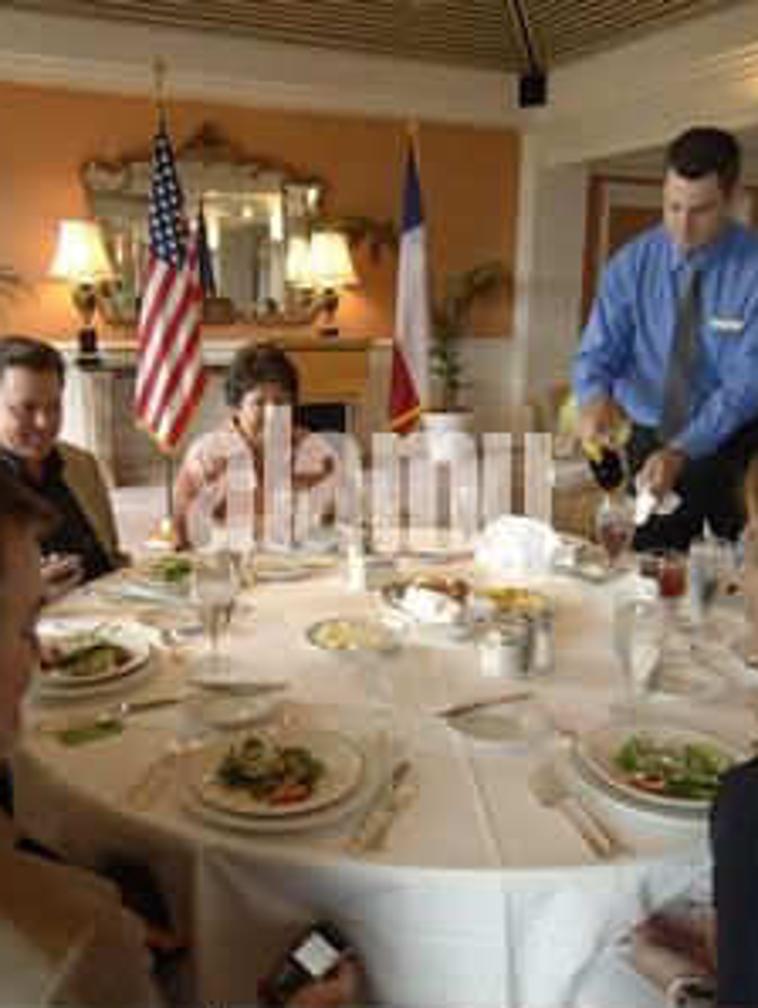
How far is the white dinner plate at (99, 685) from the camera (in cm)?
147.0
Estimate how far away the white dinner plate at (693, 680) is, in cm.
156.0
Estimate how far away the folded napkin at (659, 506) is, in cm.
220.9
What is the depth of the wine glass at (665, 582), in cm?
186.4
